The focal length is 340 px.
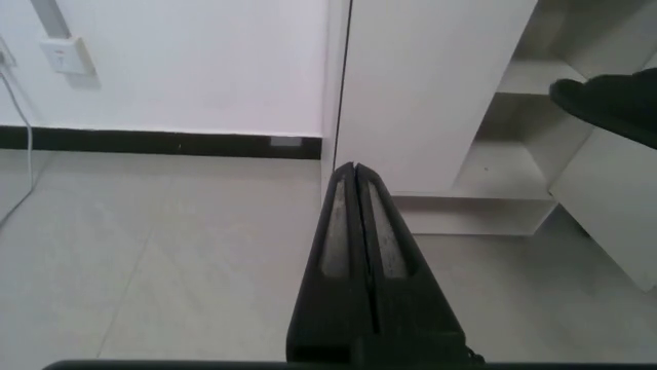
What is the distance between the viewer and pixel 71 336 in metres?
0.51

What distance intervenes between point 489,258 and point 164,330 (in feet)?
2.03

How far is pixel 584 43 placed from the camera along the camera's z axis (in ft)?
1.84

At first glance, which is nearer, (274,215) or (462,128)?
(462,128)

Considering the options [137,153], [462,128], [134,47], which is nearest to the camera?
[462,128]

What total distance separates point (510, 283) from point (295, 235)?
0.43 meters

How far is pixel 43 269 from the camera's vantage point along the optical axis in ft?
1.90

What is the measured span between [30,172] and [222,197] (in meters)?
0.43

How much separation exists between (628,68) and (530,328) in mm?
445

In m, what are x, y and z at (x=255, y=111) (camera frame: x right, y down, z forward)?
(-0.157, -0.171, 0.739)

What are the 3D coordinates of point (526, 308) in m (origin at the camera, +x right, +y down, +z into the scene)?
(0.372, 0.223, 0.608)

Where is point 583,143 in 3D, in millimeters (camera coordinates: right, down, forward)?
(433, -76, 548)

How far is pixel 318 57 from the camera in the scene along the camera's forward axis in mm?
663

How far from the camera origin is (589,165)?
21.36 inches

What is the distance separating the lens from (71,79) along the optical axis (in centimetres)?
67.1

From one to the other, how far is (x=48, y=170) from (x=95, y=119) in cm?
15.7

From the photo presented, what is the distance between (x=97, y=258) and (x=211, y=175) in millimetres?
275

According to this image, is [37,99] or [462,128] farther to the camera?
[37,99]

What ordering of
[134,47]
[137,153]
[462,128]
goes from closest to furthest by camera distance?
[462,128] < [134,47] < [137,153]

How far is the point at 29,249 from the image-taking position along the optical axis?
60.6 centimetres

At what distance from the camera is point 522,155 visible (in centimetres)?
69.6

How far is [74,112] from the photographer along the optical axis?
718 mm
